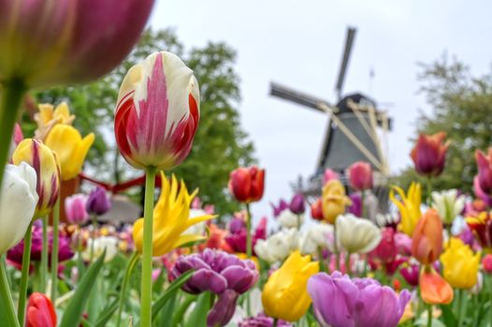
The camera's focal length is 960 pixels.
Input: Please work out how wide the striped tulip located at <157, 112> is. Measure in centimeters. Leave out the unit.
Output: 5.1
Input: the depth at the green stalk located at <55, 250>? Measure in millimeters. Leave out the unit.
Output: 828
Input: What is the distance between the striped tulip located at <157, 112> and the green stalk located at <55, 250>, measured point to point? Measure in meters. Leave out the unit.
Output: 0.283
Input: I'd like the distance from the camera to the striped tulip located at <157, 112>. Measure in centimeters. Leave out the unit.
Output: 59.0
